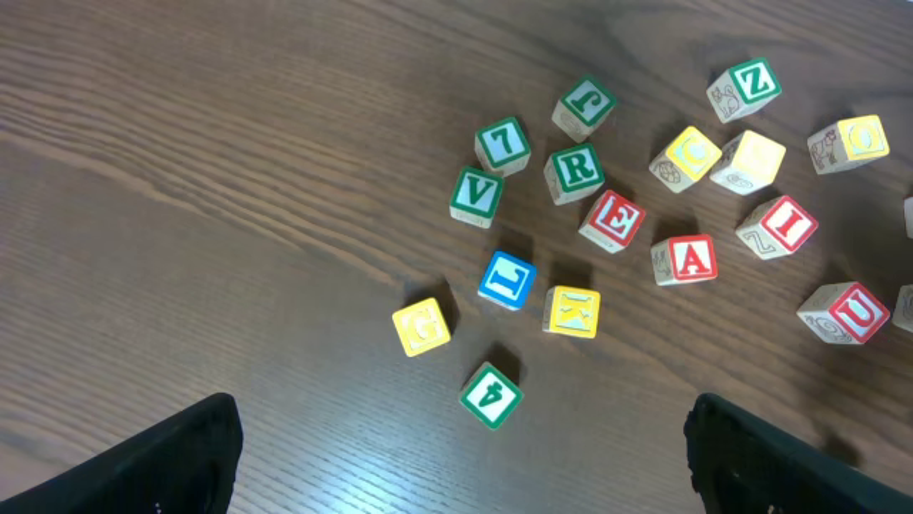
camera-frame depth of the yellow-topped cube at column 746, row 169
31.3 cm
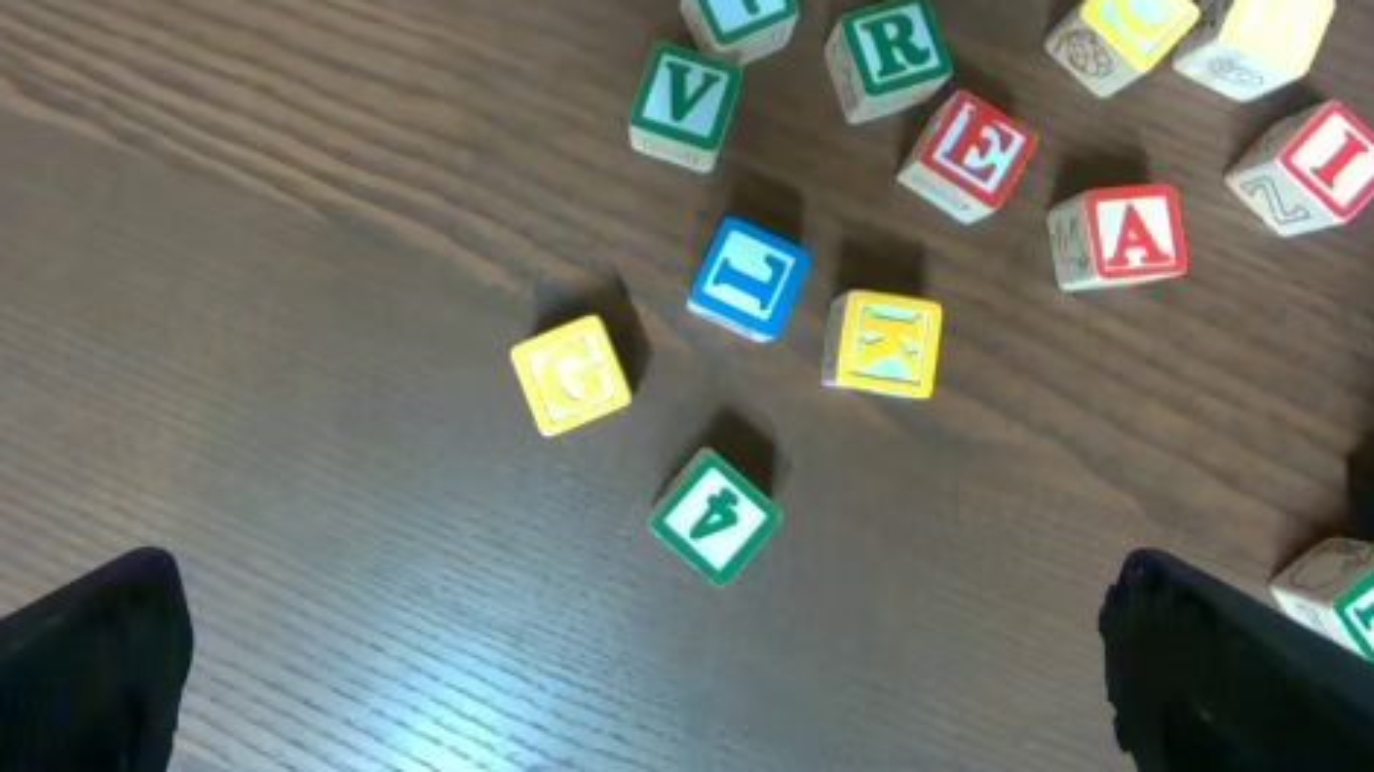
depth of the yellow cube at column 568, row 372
29.5 cm
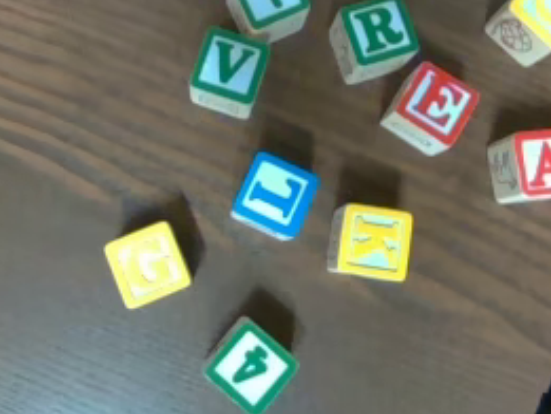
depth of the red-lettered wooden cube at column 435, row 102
30.7 cm
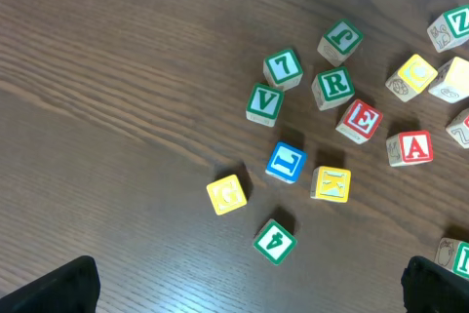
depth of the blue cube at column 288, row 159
29.7 cm
